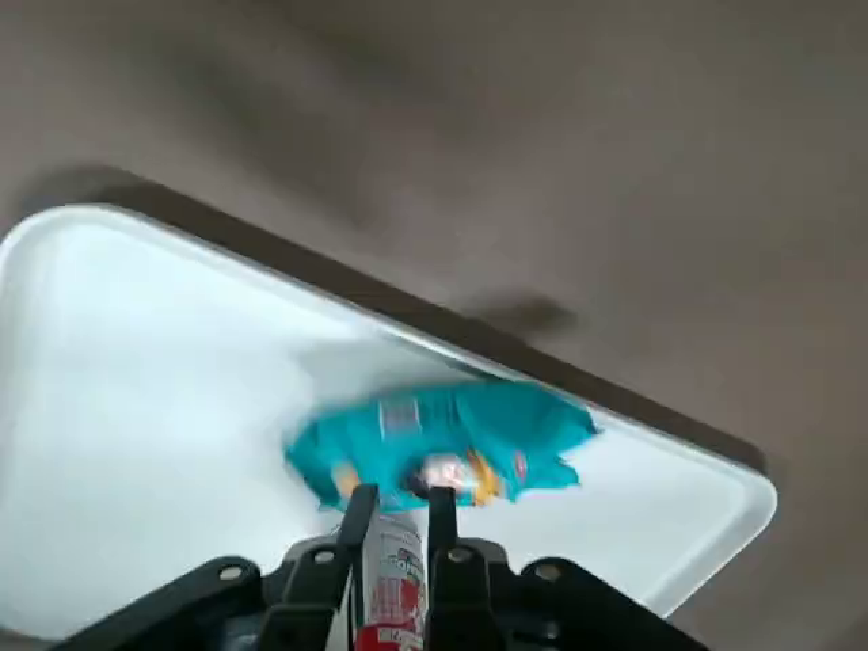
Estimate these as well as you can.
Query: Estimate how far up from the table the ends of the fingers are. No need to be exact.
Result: 3 inches
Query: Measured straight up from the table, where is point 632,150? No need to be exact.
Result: 0 inches
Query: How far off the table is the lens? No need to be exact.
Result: 7 inches
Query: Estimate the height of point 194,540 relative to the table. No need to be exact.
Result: 0 inches
